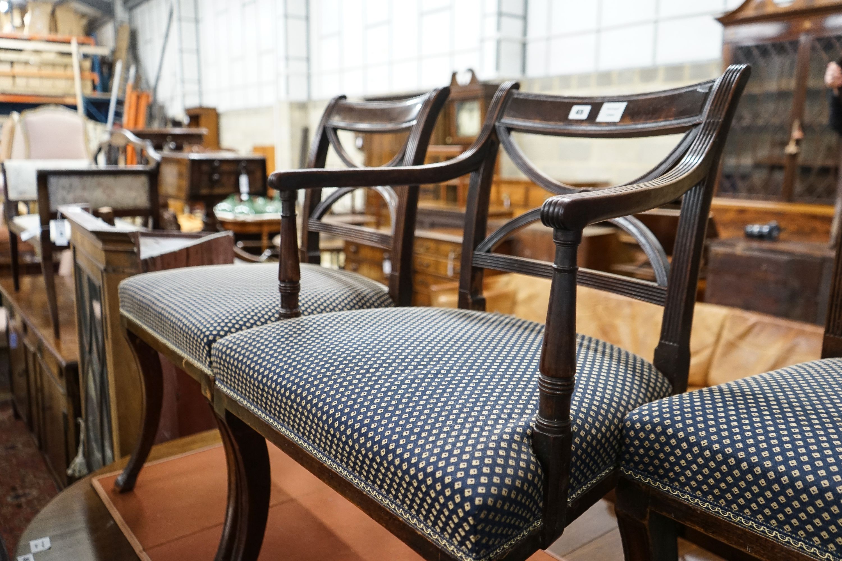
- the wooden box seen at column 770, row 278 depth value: 309.3 cm
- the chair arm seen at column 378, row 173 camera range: 133.4 cm
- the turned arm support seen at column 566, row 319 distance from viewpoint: 93.6 cm
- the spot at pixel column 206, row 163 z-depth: 367.7 cm
